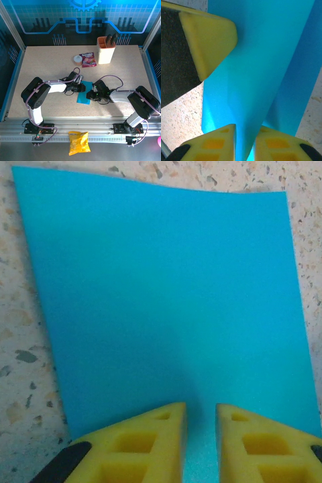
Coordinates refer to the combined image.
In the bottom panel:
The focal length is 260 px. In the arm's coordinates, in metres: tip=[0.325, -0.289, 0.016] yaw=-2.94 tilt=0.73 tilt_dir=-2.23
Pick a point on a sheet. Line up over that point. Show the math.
Sheet: pixel (163, 288)
Spot straight below the gripper: (193, 413)
Error right in the image ~ -0.012 m
Error up in the image ~ 0.045 m
Image right, in the arm's axes = (cos(yaw), sin(yaw)) = (cos(-2.94), sin(-2.94)) = (-0.980, -0.200)
Image up, in the arm's axes = (-sin(yaw), cos(yaw)) = (0.200, -0.980)
Move = error right * image right + error up * image up = -0.012 * (-0.980, -0.200) + 0.045 * (0.200, -0.980) = (0.021, -0.042) m
Goal = tip + move = (0.325, -0.289) + (0.021, -0.042) = (0.346, -0.331) m
Distance to move = sqrt(0.021**2 + (-0.042)**2) = 0.047 m
Already lined up (within 0.02 m)? 0.047 >= 0.02, so no
